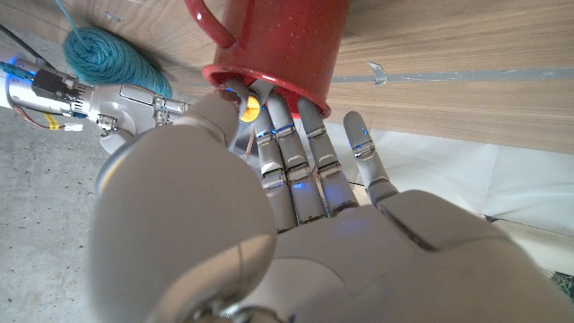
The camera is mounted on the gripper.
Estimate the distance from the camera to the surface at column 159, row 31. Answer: 10.8 inches.
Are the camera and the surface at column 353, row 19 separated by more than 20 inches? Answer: No
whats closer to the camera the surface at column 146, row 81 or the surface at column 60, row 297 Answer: Going with the surface at column 146, row 81.
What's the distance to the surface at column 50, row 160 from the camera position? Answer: Its depth is about 22.0 inches.
